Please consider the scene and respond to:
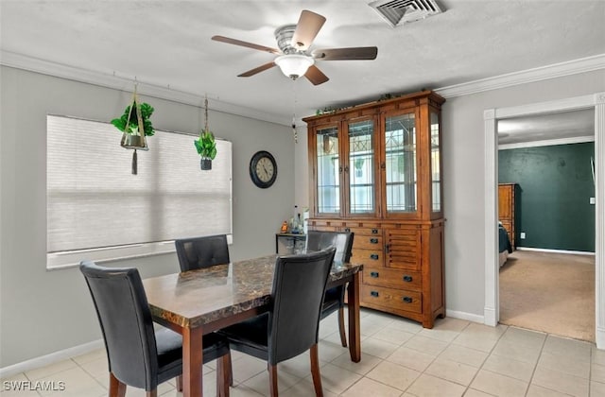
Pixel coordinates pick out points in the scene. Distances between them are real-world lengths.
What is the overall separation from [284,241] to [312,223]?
642mm

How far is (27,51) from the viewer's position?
2590 millimetres

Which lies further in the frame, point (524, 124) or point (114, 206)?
point (524, 124)

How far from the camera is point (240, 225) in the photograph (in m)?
4.34

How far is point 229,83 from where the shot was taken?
11.2 ft

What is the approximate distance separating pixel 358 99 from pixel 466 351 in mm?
2742

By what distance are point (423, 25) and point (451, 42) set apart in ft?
1.25

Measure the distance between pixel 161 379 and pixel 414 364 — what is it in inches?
74.1

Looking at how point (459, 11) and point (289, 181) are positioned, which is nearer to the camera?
point (459, 11)

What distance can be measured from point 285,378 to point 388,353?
921mm

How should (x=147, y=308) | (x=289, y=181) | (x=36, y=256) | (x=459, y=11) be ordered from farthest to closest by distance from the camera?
(x=289, y=181)
(x=36, y=256)
(x=459, y=11)
(x=147, y=308)

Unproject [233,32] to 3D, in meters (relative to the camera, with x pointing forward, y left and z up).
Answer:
(2.32, 0.45, 1.09)

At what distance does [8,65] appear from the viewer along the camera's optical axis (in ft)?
8.66

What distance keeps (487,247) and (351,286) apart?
161 centimetres

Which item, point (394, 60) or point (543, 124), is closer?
point (394, 60)

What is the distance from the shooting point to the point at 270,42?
246 centimetres

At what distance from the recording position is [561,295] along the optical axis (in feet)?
14.5

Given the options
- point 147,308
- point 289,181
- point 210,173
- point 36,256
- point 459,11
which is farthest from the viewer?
point 289,181

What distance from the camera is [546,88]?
3.16 metres

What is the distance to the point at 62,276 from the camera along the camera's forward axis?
9.52 feet

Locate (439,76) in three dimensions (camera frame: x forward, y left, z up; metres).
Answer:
(3.26, -1.26, 1.13)

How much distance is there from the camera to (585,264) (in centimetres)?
622

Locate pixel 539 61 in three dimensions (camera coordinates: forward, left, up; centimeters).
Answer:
(296, -198, 114)
